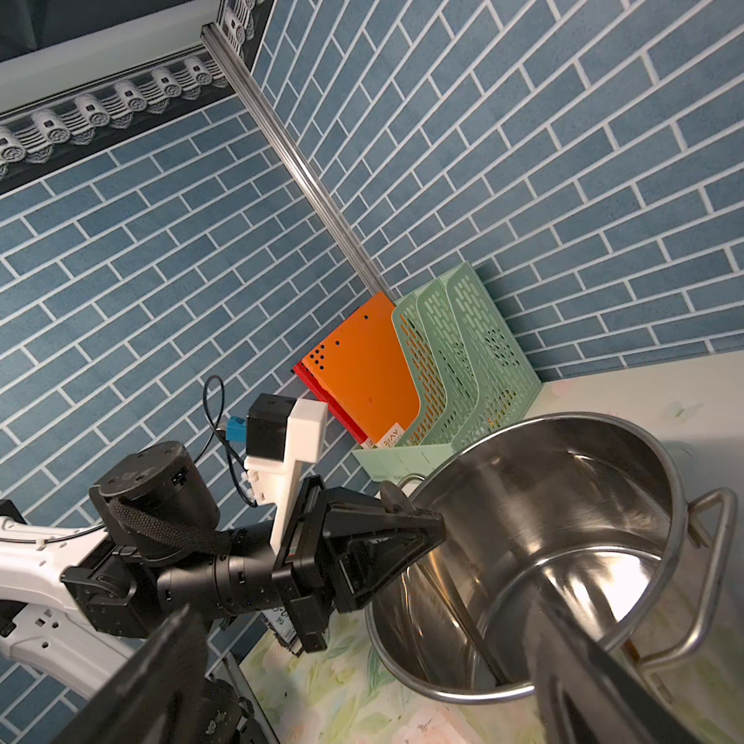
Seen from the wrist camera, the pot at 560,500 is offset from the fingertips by 22.0 cm right.
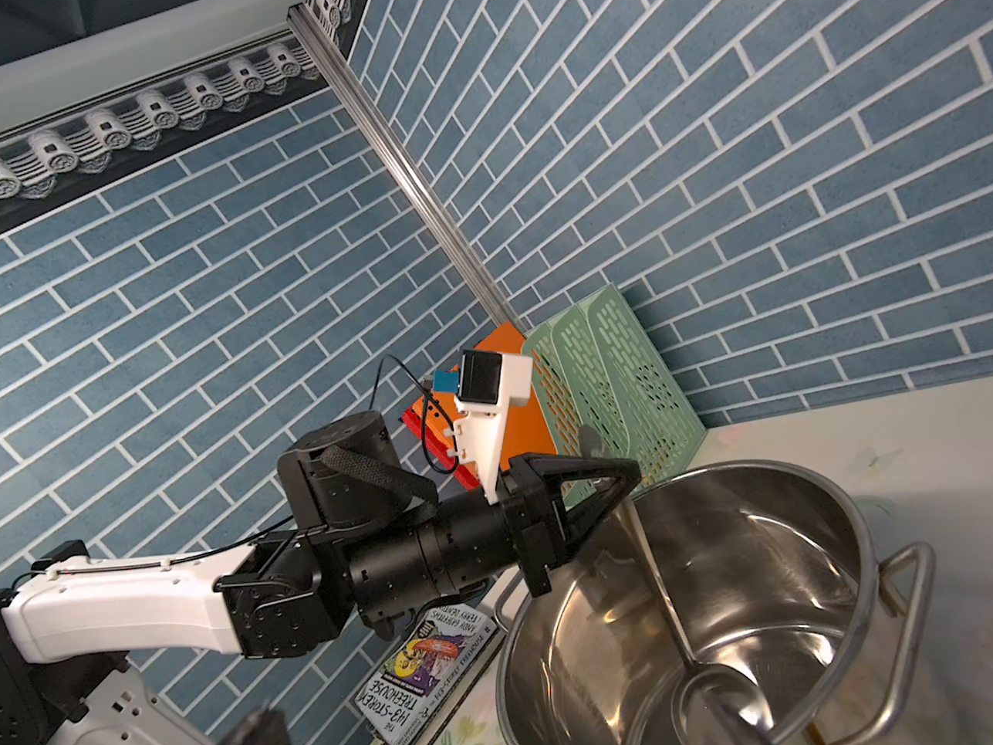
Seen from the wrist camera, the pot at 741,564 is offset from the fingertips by 23.2 cm right.
